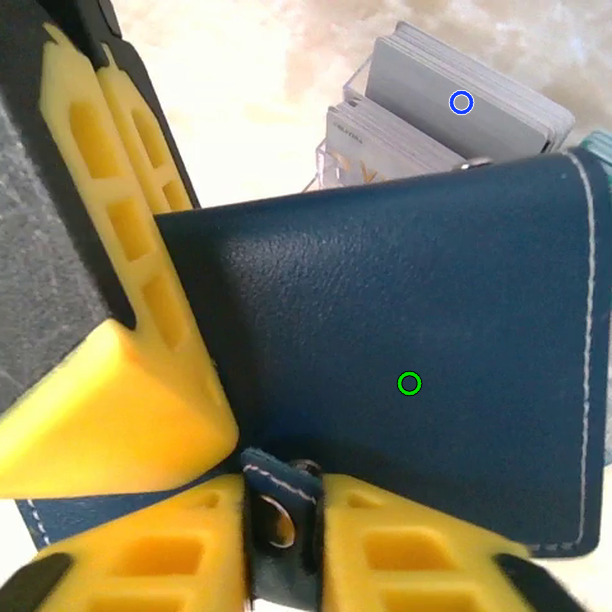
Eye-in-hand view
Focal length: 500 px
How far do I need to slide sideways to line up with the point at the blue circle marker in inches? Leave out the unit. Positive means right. 2.9
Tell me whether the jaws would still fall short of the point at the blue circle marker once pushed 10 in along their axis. no
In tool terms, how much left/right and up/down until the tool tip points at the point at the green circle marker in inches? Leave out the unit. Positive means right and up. (0.8, 1.1)
